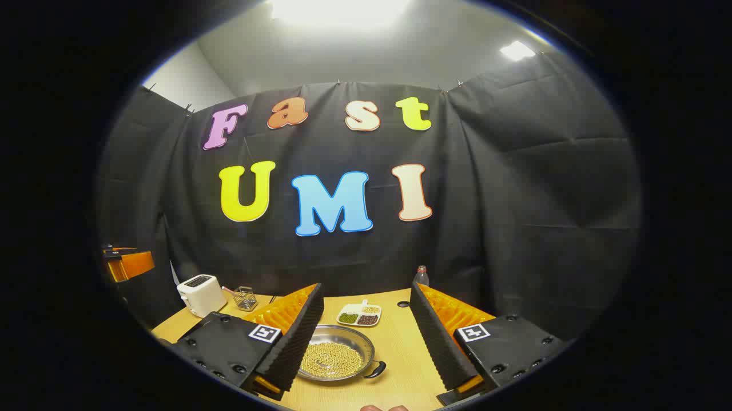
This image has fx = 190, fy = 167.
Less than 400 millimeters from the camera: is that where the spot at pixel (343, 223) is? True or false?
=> false
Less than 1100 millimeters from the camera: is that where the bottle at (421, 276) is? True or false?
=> true
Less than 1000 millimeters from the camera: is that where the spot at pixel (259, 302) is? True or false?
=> true
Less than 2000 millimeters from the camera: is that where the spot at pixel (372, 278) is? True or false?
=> true
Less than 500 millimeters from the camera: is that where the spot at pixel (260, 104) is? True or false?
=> false
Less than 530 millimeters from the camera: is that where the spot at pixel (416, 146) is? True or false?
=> false
